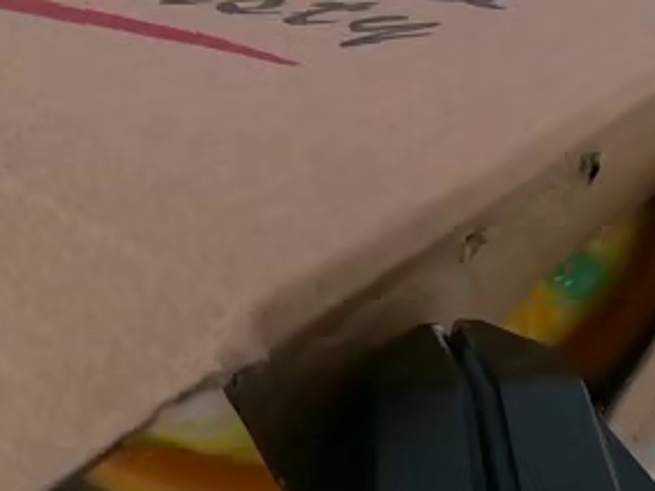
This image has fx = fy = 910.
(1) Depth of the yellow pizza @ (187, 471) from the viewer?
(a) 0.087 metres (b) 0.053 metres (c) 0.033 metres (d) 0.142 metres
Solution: d
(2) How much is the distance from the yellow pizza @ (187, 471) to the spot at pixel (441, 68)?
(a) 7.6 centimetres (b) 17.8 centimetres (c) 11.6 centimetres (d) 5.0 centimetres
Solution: a
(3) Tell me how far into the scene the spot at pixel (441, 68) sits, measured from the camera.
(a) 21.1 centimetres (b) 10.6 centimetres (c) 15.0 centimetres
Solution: b
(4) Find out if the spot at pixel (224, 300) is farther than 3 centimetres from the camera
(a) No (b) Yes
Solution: b
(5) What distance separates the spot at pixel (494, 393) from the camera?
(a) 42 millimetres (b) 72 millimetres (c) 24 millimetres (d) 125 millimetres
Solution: b
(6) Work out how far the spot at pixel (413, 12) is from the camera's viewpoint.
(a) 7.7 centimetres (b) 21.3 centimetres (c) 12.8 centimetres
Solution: c
